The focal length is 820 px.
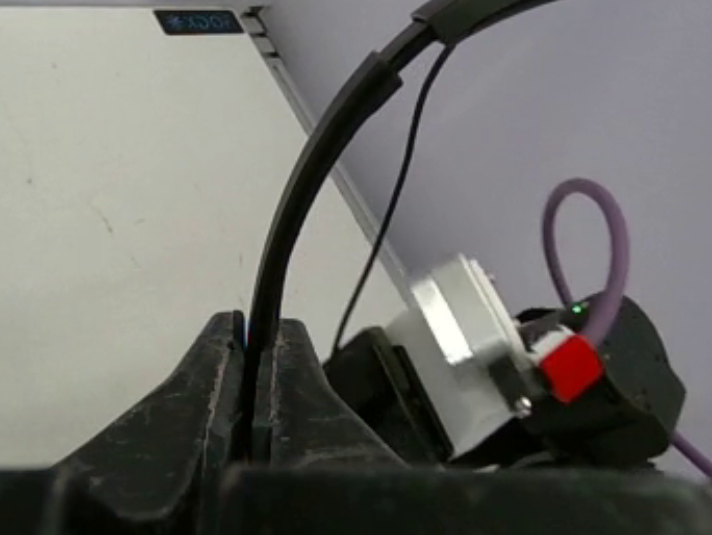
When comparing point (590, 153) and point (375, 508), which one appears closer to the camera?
point (375, 508)

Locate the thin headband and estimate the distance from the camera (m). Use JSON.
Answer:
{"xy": [327, 153], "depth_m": 0.122}

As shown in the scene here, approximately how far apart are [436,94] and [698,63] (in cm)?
25.3

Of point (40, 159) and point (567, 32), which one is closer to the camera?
point (40, 159)

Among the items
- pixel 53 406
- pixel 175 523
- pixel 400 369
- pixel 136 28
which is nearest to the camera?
pixel 175 523

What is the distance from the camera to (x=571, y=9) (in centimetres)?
73.6

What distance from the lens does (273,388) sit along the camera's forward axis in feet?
0.351

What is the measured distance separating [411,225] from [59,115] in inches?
15.43

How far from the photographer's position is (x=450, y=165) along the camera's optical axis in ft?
2.784

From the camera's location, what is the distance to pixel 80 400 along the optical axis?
573 millimetres

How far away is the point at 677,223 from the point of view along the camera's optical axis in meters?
0.725

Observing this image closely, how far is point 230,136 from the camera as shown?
0.797 m

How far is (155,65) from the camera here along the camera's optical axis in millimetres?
781

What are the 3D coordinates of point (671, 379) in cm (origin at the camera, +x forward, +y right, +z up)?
(37.1, 13.7, -4.9)

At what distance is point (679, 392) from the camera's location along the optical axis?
0.371m

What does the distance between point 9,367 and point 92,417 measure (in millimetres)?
68

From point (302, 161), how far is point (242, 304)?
0.590 metres

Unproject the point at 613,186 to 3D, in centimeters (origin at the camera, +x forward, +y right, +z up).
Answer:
(75.1, 22.9, 7.3)
